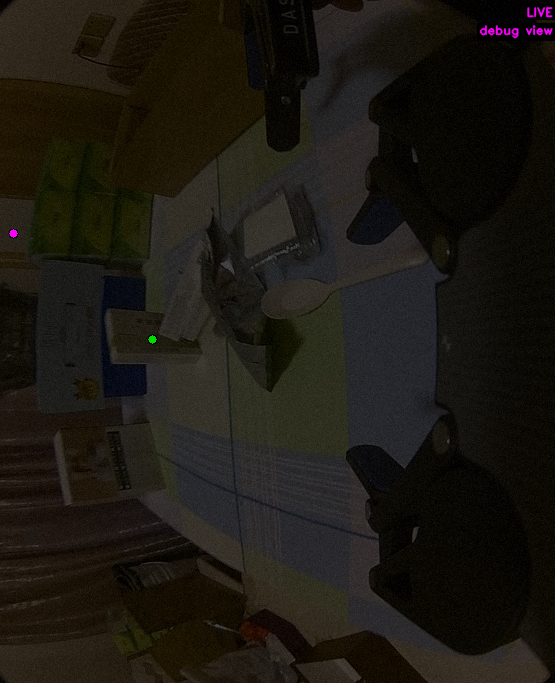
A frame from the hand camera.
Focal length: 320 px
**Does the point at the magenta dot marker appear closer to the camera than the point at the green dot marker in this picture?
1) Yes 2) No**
2

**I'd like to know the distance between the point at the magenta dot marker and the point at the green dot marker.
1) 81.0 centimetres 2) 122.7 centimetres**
1

